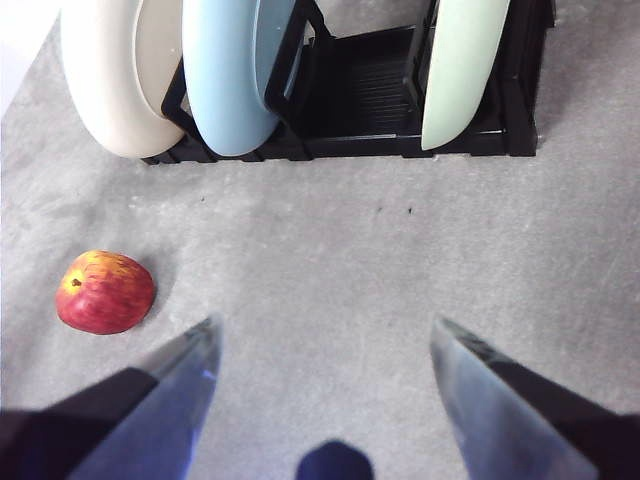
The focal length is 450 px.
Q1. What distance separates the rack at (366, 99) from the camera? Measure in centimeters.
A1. 38.4 centimeters

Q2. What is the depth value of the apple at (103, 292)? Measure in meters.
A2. 0.373 meters

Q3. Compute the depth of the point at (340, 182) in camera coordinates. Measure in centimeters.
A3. 36.8 centimeters

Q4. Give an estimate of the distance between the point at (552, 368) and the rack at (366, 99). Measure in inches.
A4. 9.8 inches

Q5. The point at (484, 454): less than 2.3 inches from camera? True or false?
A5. false

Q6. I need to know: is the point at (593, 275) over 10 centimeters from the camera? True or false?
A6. true

